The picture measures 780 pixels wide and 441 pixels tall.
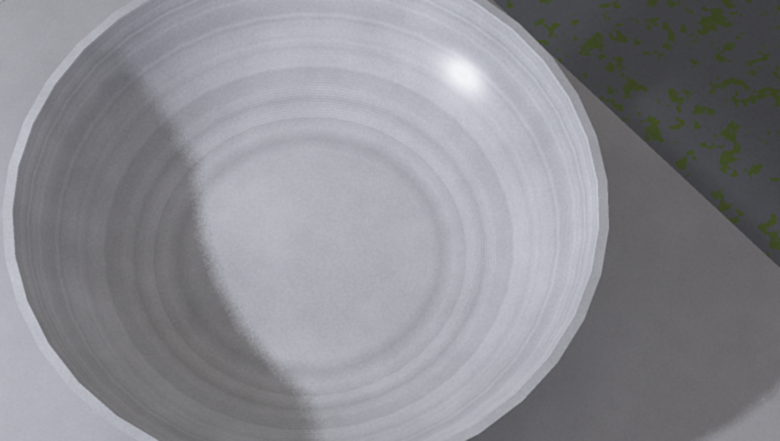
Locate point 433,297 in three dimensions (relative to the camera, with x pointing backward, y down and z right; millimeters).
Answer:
(-587, 24, 14)

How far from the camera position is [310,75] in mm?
617

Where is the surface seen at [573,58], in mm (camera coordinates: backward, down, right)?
(-1247, -109, 123)

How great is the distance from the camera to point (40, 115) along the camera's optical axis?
0.575 metres

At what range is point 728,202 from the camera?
1197 millimetres

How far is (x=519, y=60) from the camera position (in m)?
0.592

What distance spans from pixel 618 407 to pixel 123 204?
0.170 m

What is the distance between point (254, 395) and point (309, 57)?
11.9cm

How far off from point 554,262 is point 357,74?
0.098 meters

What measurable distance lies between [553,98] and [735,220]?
63.1 centimetres

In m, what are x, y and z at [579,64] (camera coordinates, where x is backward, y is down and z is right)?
(-1.245, -0.105, 0.127)

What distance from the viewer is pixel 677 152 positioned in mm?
1214

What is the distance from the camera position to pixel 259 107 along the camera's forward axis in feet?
2.020

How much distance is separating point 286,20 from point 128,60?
0.178ft

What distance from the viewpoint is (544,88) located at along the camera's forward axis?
1.926ft

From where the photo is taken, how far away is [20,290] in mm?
546

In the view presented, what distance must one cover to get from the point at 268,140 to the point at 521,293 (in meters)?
0.102

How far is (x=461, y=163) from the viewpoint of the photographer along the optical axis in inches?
23.82
